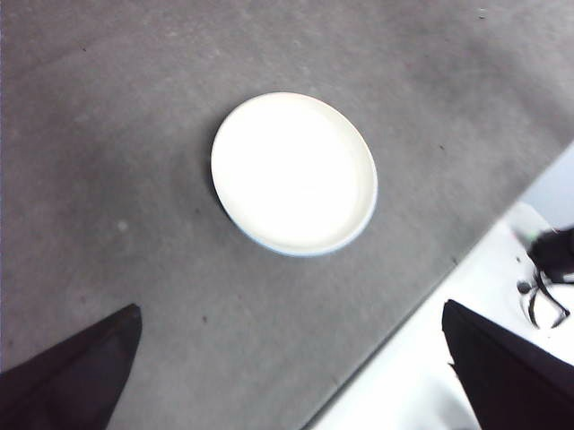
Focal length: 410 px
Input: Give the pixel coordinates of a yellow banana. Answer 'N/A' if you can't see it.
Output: N/A
